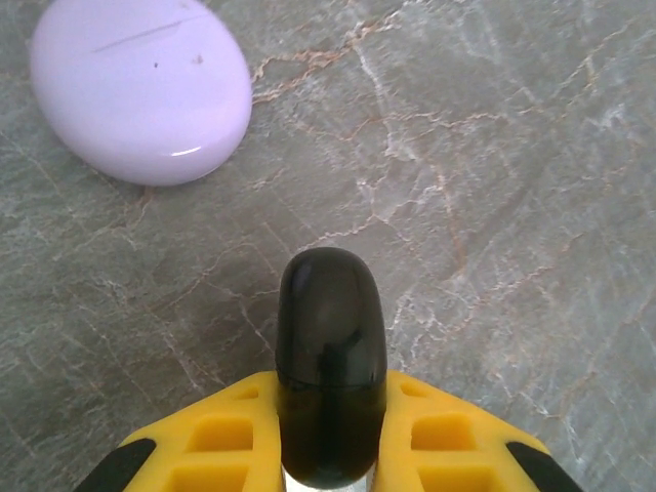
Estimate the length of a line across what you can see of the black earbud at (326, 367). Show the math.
Actual span ≈ 1.9 cm
Edges: (277, 367), (385, 367)
Span in the image = 385 − 277 = 108 px
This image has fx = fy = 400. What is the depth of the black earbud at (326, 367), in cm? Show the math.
Distance from the camera = focal length × actual span ÷ span in the image = 400 × 1.9 ÷ 108 = 7.0 cm
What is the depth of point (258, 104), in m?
0.123
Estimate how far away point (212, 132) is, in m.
0.098
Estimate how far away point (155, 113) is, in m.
0.092
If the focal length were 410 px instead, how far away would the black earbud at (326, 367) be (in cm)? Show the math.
Distance from the camera = focal length × actual span ÷ span in the image = 410 × 1.9 ÷ 108 = 7.2 cm
